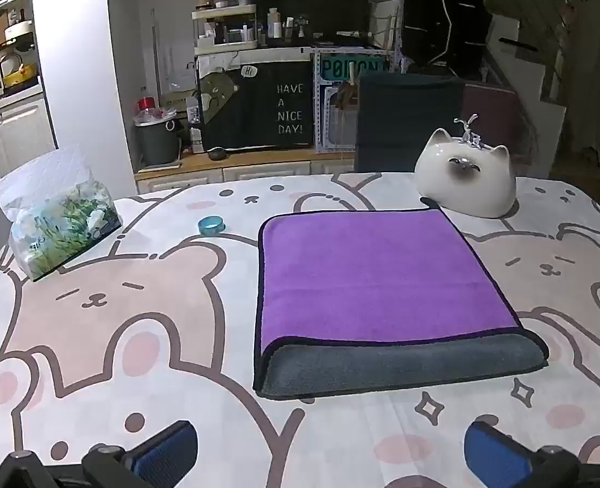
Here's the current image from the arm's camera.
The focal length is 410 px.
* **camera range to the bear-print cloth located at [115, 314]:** 17.4 inches
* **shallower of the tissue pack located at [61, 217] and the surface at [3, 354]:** The surface at [3, 354]
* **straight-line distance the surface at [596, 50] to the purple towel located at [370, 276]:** 120.7 inches
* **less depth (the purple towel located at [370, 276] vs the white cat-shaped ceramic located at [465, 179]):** The purple towel
